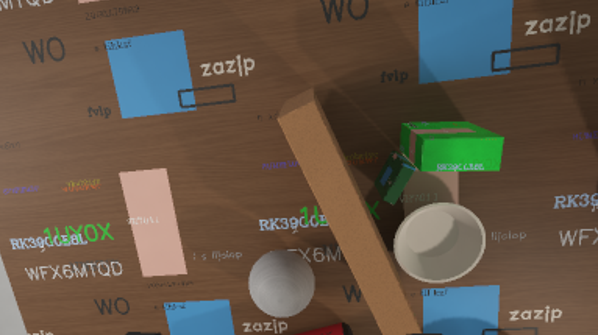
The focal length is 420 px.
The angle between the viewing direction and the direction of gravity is 15°.
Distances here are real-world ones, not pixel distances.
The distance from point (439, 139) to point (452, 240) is 15.5 cm.
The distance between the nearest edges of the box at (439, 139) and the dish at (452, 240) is 4.7 cm.
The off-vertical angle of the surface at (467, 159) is 90°.
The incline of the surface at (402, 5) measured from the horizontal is 0°.
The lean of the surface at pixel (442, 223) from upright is 89°.
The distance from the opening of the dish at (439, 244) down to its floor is 2.5 cm.
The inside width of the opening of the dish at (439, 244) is 8.2 cm.
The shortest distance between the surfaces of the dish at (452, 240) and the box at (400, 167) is 2.8 cm.
